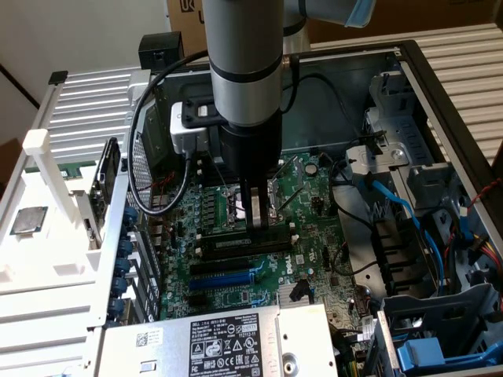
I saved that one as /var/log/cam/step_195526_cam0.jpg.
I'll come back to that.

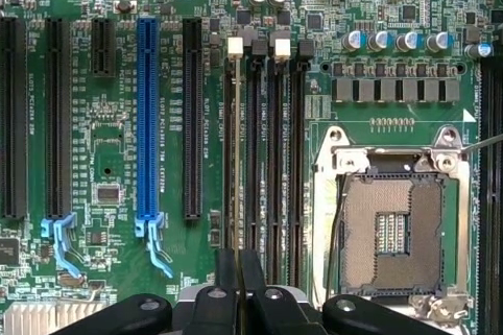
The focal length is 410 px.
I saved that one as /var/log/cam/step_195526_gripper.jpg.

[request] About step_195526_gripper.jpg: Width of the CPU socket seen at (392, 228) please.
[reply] Roughly 49 millimeters.
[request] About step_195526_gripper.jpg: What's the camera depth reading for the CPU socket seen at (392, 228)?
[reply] Roughly 196 millimeters.
